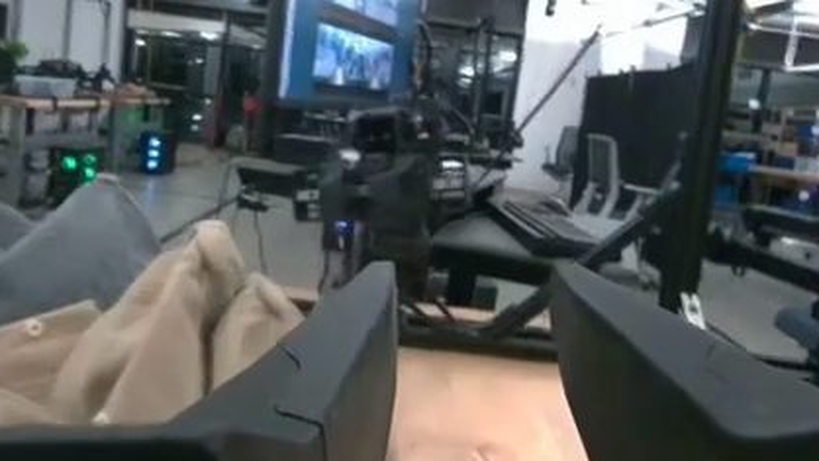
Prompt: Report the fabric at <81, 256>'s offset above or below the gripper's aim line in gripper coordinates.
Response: The gripper should go 110 mm down.

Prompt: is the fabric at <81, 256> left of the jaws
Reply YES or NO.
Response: YES

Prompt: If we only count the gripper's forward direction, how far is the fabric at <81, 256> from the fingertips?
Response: 219 mm from the fingertips.

